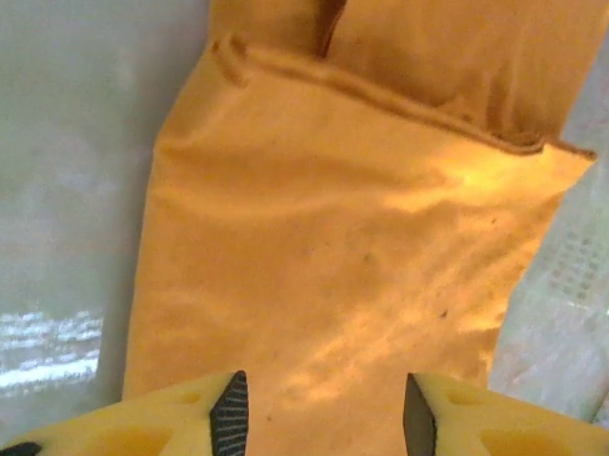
(1) Does the spot at pixel (x=124, y=455) appear closer to the camera than the spot at pixel (x=39, y=352) in this picture? Answer yes or no.
Solution: Yes.
(2) The spot at pixel (x=116, y=194) — depth (cm)? Roughly is fine.
Solution: 15 cm.
(3) What is the depth value of the spot at pixel (x=549, y=320) (cm)? Roughly is fine.
Solution: 39 cm.
